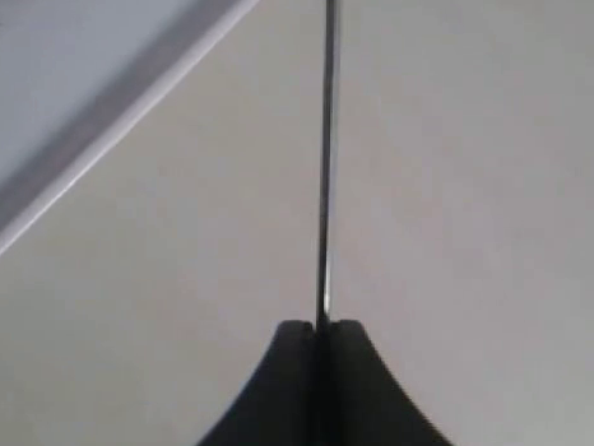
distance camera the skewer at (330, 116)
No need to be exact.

0.28 m

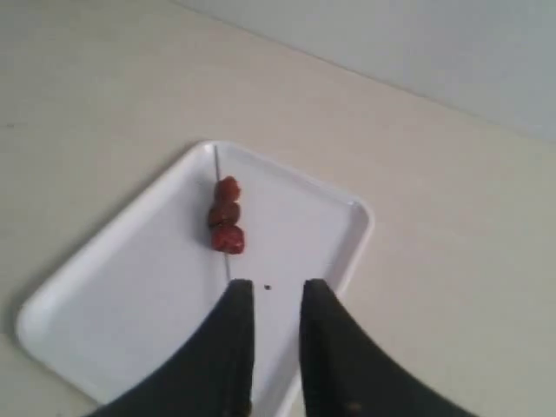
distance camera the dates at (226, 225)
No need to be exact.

0.35 m

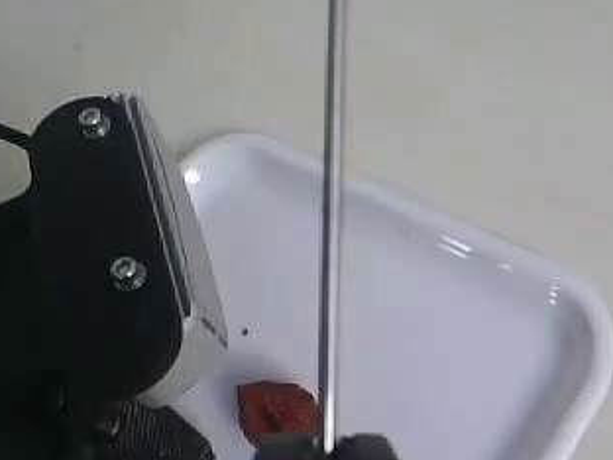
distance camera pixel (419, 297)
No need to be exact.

0.32 m

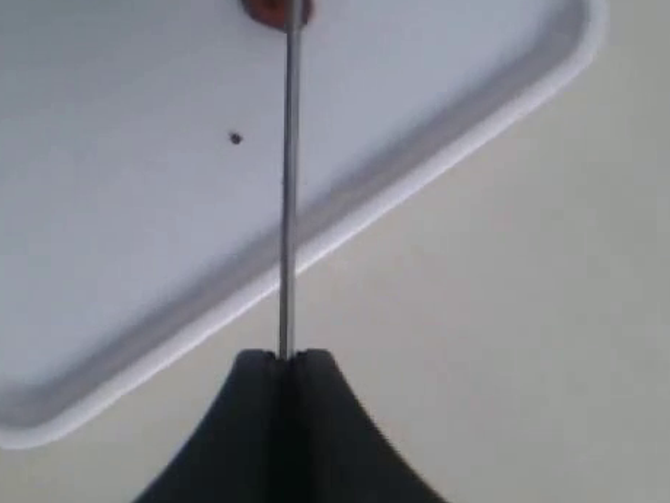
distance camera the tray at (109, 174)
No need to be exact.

0.25 m

